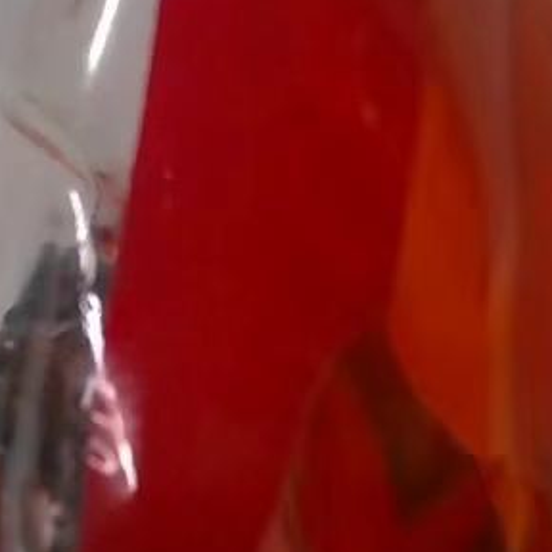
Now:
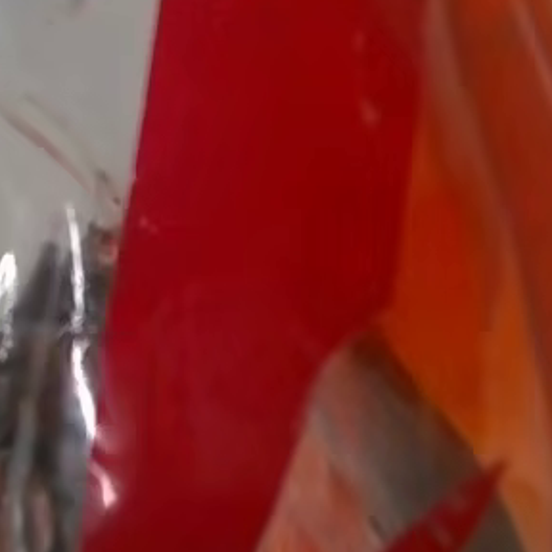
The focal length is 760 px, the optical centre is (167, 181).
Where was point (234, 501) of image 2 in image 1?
on the gripper
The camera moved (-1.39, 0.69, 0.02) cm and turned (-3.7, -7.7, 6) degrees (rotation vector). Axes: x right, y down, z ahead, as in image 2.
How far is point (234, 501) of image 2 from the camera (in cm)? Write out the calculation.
Match in image 1: it moves with the camera, so can't triangulate
Estimated depth ≈ 6.1 cm
